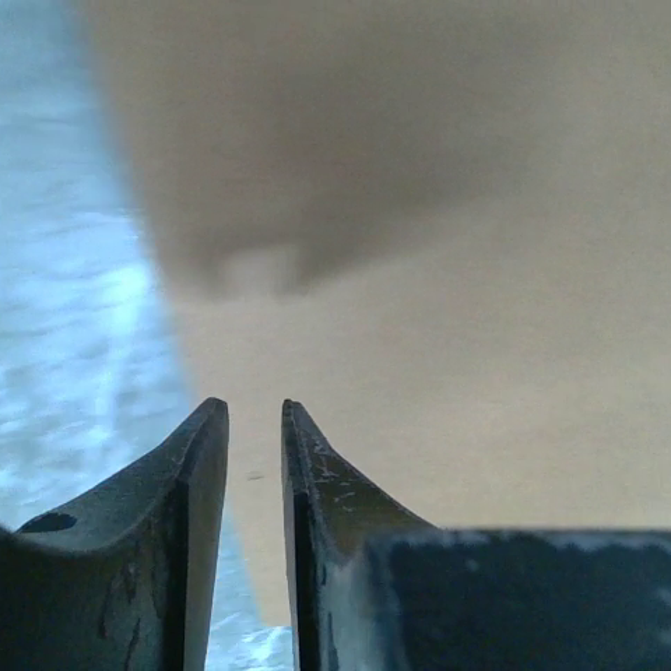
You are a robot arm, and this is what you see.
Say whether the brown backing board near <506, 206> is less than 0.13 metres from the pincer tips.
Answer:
yes
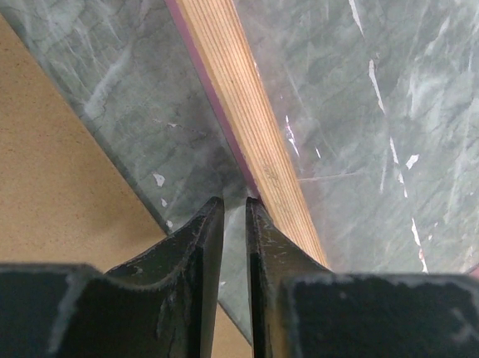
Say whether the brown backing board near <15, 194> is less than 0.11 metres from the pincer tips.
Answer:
yes
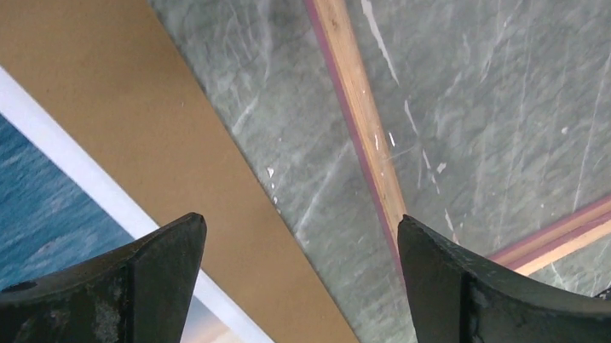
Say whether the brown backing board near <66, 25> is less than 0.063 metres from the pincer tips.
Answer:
no
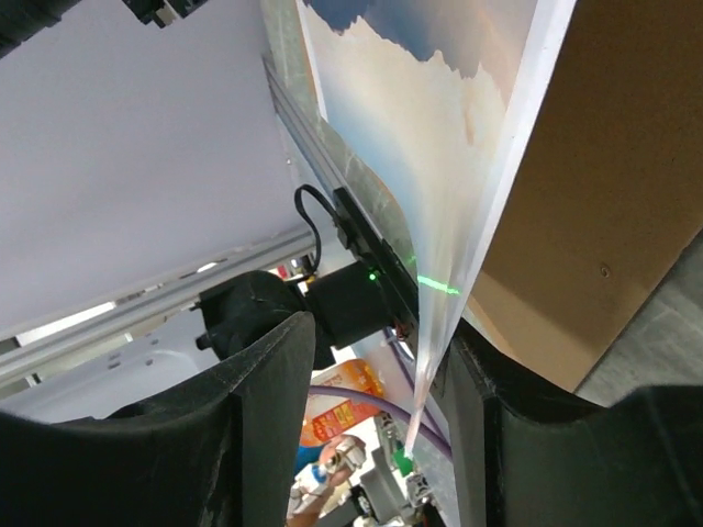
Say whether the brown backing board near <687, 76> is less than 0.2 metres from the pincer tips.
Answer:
yes
